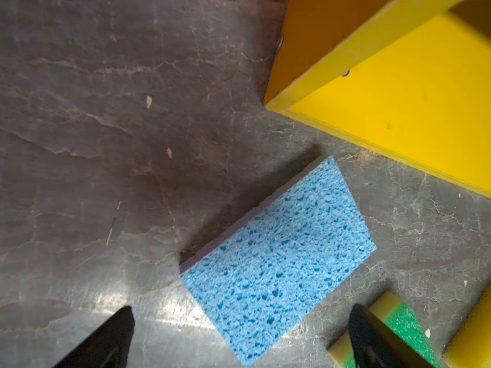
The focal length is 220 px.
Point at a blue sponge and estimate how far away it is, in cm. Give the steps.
Location: (257, 278)
Edges: (210, 319), (356, 205)
Apparent span = √((356 - 210)² + (319 - 205)²) = 185 px
Physical span ≈ 11.9 cm
Distance = focal length · physical span / apparent span = 220 · 11.9 / 185 = 14.2 cm
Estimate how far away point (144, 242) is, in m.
0.133
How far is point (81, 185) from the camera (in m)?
0.122
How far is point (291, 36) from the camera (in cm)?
12.2
